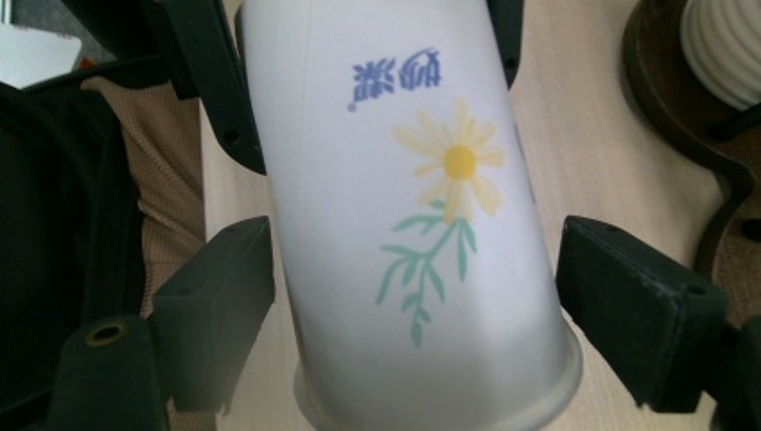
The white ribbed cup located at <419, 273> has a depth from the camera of 0.066 meters.
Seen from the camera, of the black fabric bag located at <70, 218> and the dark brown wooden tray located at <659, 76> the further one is the black fabric bag.
